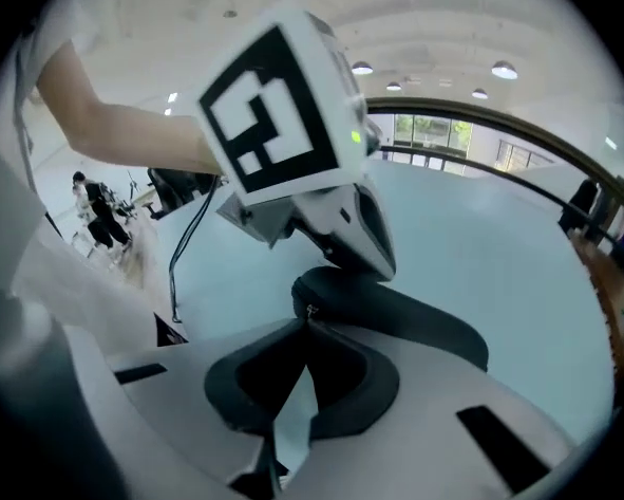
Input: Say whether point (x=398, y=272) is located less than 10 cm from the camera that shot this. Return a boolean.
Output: false
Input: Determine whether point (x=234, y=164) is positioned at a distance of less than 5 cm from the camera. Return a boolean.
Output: false
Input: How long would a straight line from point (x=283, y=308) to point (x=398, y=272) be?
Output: 15 cm
